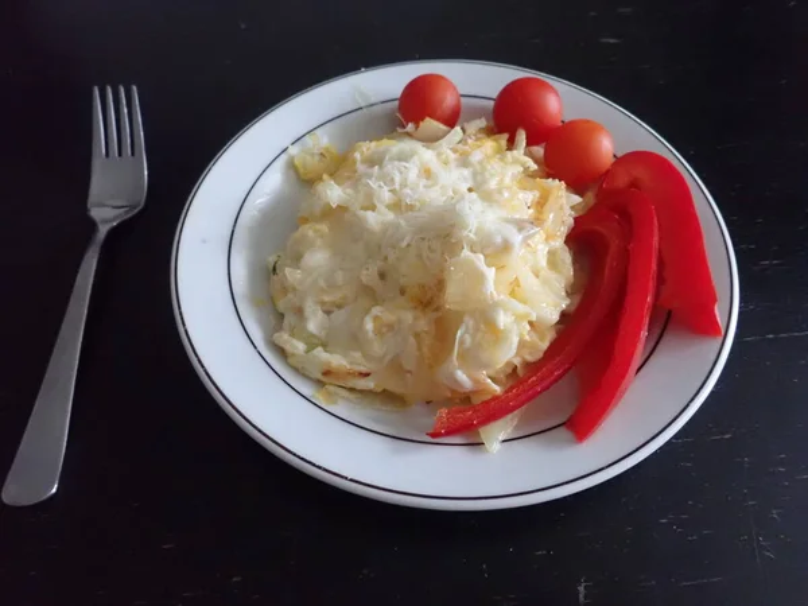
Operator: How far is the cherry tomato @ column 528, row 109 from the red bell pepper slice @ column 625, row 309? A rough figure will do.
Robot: about 12cm
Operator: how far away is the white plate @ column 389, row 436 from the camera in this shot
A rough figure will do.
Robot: about 43cm
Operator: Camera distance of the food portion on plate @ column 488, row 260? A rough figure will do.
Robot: about 46cm
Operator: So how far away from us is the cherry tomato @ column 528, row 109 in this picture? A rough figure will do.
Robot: about 53cm
